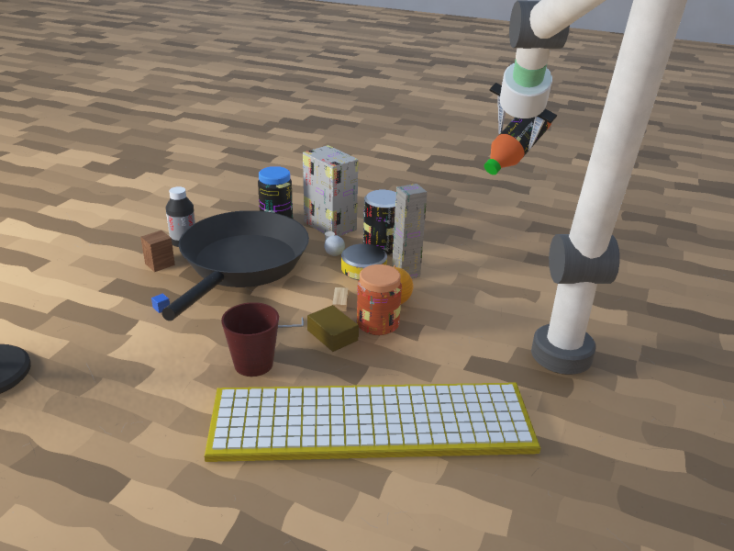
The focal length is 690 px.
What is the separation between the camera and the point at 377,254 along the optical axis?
1.271 meters

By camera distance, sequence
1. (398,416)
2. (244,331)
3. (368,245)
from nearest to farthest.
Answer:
(398,416)
(244,331)
(368,245)

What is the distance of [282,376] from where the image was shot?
1.026 meters

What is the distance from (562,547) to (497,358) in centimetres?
34.3

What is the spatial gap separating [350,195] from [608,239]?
571mm

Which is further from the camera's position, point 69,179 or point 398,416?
point 69,179

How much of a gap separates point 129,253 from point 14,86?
1.216 metres

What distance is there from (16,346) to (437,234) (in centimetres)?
79.7

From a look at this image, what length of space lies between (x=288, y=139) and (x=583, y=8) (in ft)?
3.455

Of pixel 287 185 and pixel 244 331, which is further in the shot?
pixel 287 185

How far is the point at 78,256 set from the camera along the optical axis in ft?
4.276

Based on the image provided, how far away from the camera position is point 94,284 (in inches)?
48.19

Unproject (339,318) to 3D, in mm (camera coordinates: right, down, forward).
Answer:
(-43, 68, 1102)

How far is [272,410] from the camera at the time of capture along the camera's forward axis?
93.8 cm

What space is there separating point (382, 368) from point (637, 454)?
0.373 metres

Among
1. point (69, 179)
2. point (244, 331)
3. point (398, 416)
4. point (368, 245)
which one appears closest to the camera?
point (398, 416)

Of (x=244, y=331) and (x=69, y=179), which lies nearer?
(x=244, y=331)

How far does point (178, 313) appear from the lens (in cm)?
104.9

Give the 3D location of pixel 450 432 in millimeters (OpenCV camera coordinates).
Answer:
(110, 208, 914)

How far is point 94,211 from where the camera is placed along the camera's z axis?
1463 millimetres

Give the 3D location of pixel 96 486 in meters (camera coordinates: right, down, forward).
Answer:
(-0.330, 0.257, 0.842)

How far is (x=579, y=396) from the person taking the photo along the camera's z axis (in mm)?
1007

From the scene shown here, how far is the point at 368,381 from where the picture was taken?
3.351 ft
